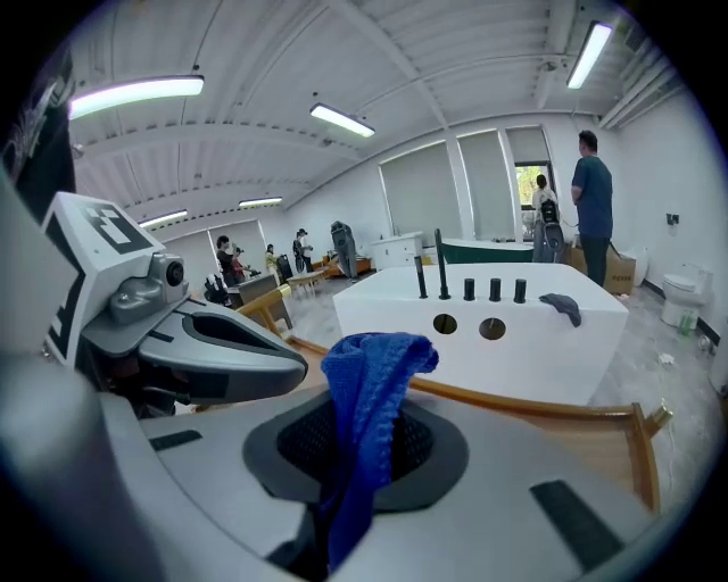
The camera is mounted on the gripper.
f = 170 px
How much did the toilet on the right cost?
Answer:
Can't tell from the photo.
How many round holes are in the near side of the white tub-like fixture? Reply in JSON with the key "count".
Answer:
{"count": 2}
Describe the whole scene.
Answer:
A robot gripper holds a blue knitted cloth in a large white room with long ceiling lights. Behind it is a white tub-like fixture with black fittings on its rim and a dark cloth draped over one side. Several people stand further back, and there is a toilet by the right wall.
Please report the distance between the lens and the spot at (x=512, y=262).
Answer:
1.60 meters
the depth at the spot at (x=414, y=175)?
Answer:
3.03 meters
